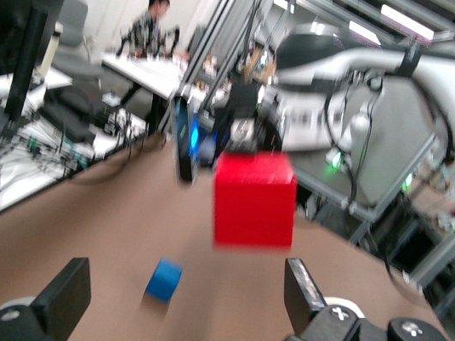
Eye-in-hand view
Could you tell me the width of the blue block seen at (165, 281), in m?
0.050 meters
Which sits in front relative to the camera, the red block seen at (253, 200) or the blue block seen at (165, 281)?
the red block
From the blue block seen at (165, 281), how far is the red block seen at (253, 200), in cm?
40.9 centimeters
